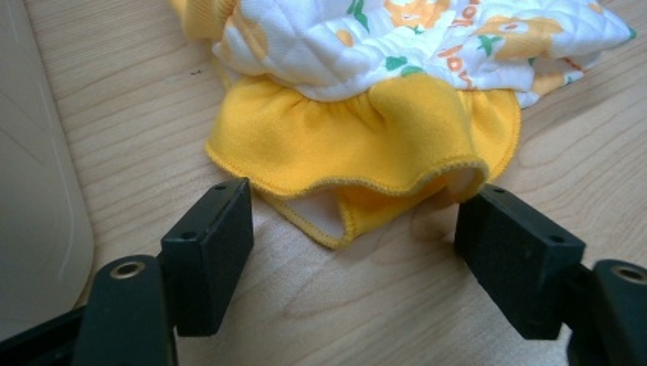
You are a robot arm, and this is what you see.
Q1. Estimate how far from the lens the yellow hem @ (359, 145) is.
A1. 10 centimeters

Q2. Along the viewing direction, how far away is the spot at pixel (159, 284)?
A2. 6 centimeters

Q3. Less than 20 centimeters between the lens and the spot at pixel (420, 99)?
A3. yes

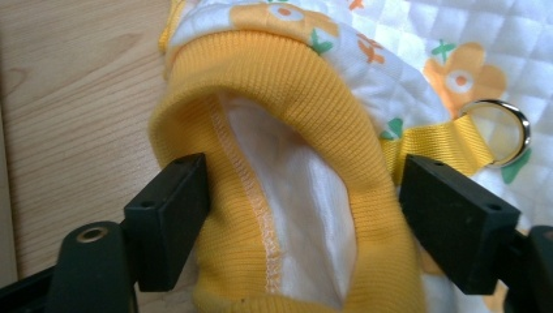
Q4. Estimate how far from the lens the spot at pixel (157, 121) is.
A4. 8 centimeters

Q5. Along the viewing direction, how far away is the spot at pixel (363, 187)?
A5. 8 centimeters

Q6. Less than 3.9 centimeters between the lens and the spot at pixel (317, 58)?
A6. no

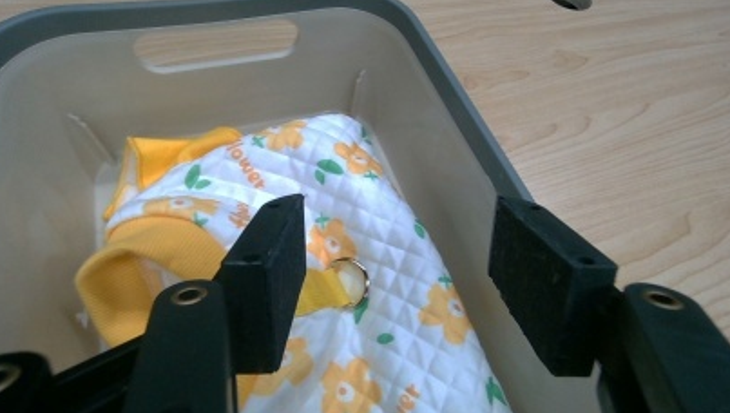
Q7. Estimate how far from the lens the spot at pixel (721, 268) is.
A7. 25 centimeters

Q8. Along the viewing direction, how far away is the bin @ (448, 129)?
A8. 19 centimeters

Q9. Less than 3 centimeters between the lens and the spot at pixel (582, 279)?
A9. no

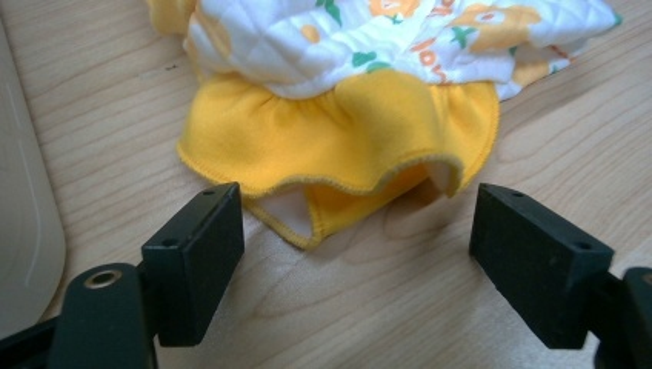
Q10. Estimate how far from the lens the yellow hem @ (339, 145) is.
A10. 10 centimeters

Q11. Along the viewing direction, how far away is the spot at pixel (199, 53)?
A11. 10 centimeters

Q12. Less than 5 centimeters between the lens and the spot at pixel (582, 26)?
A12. no

